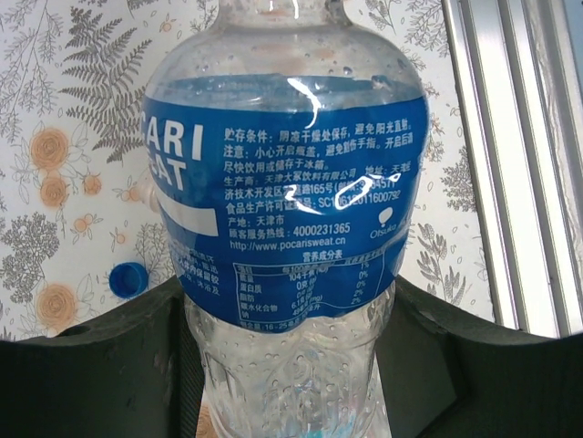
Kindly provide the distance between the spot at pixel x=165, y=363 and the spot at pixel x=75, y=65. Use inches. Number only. 13.9
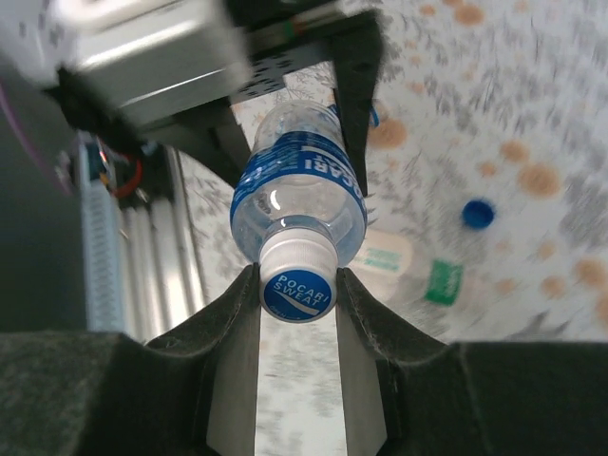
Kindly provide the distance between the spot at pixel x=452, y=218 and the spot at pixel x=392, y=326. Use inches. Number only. 13.3
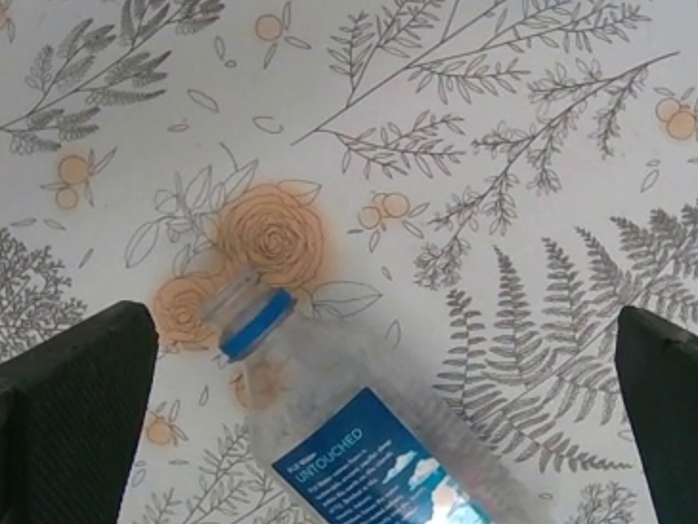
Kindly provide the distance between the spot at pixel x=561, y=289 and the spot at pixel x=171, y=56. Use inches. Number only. 6.5
